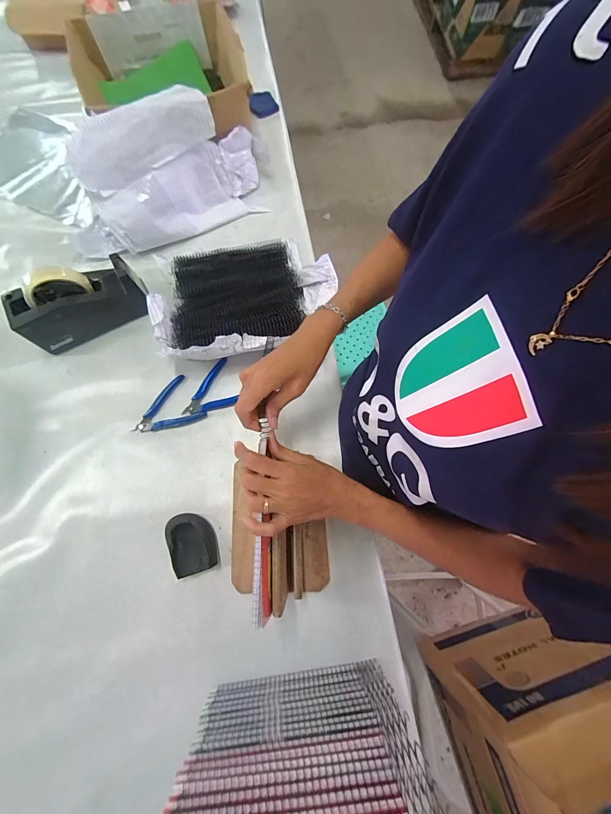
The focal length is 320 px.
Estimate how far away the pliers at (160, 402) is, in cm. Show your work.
Edges: (182, 374), (139, 432)
Physical size across the line of sight ≈ 12.7 cm
Apparent size = √((182 − 139)² + (432 − 374)²) = 72 px
Depth = focal length × physical size ÷ apparent size = 320 × 12.7 ÷ 72 = 56.4 cm
